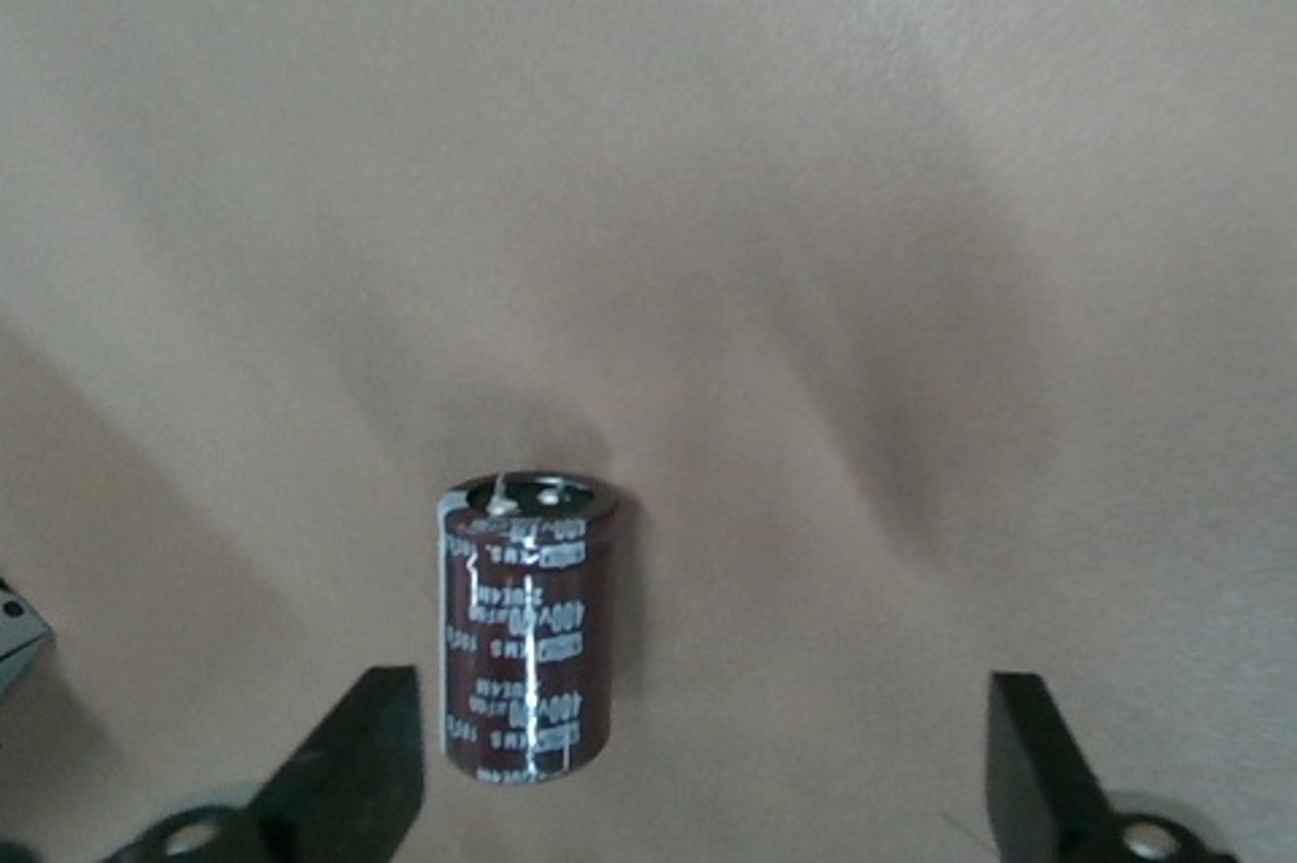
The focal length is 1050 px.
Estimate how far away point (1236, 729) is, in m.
0.181
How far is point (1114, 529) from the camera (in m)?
0.179
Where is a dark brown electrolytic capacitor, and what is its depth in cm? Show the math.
Position in the image: (529, 538)
Opposite edges: (529, 473), (529, 783)
Size in pixels = 783 - 473 = 310 px
True size ≈ 5.2 cm
Depth = focal length * true size / size in pixels = 1050 * 5.2 / 310 = 17.6 cm
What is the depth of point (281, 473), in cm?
20.4
